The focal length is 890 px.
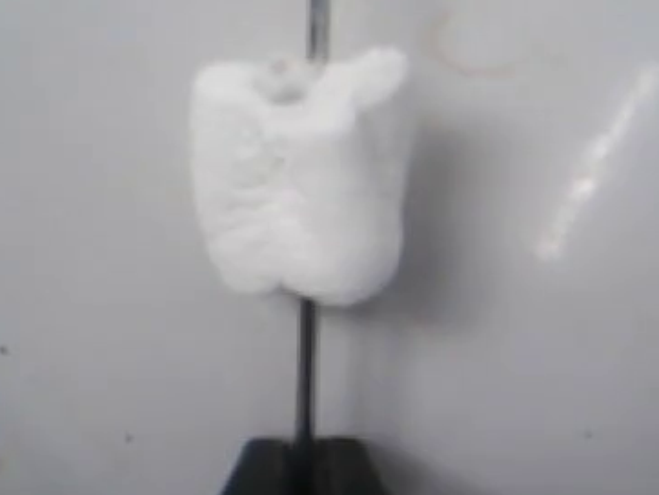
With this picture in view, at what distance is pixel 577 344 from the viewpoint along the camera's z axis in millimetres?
115

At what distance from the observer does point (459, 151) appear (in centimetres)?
11.0

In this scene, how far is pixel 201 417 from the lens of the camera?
4.71 inches

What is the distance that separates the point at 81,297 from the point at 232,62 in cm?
3.6

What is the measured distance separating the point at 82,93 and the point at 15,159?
1.2 cm

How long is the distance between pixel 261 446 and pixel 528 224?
0.043 metres

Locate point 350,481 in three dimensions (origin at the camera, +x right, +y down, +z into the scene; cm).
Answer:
(0.2, 2.7, 10.1)

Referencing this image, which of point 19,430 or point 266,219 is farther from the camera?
point 19,430

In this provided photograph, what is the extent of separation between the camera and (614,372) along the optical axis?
11.6 centimetres

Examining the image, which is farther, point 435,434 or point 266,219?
point 435,434

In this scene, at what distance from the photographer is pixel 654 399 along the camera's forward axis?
117 millimetres

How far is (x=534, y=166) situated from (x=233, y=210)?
0.122 feet

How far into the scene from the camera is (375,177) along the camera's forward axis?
95mm

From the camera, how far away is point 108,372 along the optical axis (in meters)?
0.119

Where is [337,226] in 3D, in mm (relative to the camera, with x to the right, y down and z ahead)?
(1, -2, 95)

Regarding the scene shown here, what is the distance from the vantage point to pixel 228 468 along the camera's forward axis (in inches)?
4.78

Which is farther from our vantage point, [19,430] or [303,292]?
[19,430]

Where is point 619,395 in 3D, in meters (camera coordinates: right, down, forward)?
(0.037, 0.019, 0.117)

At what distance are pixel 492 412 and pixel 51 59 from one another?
7.1cm

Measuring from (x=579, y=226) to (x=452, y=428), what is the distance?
3.1cm

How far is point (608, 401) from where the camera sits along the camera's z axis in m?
0.117
